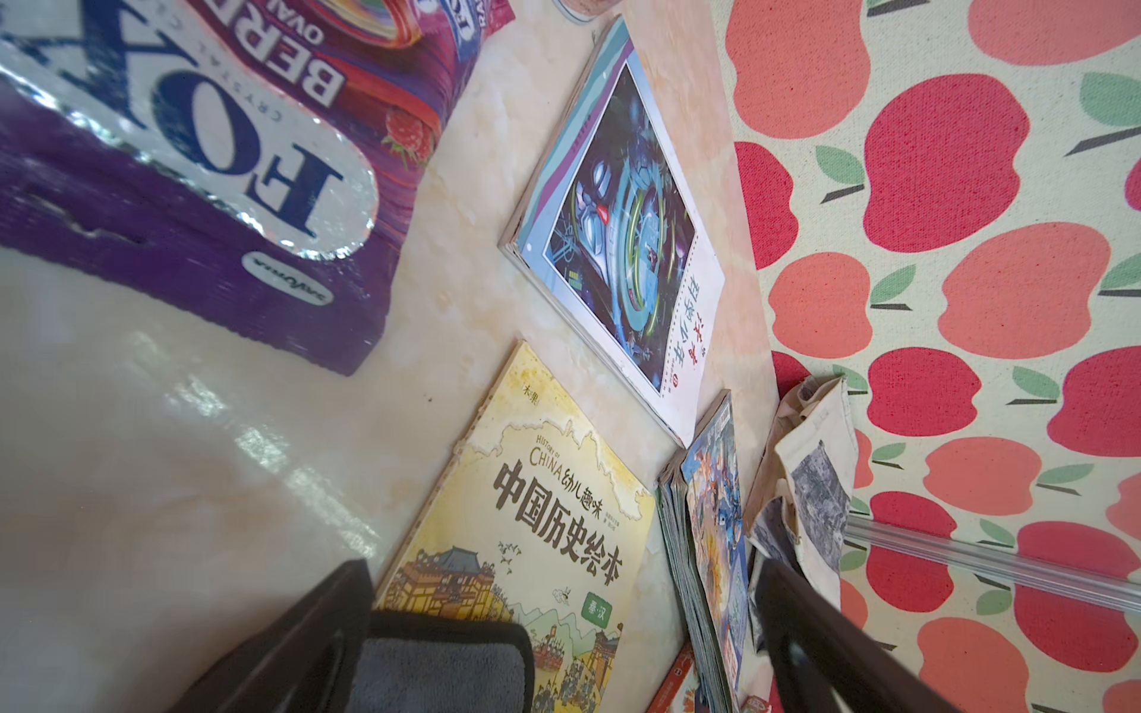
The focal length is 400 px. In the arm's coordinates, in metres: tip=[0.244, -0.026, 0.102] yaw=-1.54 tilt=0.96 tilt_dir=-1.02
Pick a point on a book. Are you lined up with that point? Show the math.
Book: at (604, 236)
Where the gripper would land if lowered vertically: (379, 485)
Error right in the image ≈ 0.149 m
Error up in the image ≈ 0.111 m
Image right, in the arm's axes = (cos(yaw), sin(yaw)) = (cos(-1.54), sin(-1.54)) = (0.031, -1.000)
Image up, in the arm's axes = (-sin(yaw), cos(yaw)) = (1.000, 0.031)
Move = error right × image right + error up × image up = 0.149 × (0.031, -1.000) + 0.111 × (1.000, 0.031) = (0.116, -0.146) m
Goal = tip + move = (0.244, -0.026) + (0.116, -0.146) = (0.360, -0.172) m
Distance to move = √(0.116² + (-0.146)²) = 0.186 m
Lined up (within 0.02 m)? 0.186 ≥ 0.02, so no
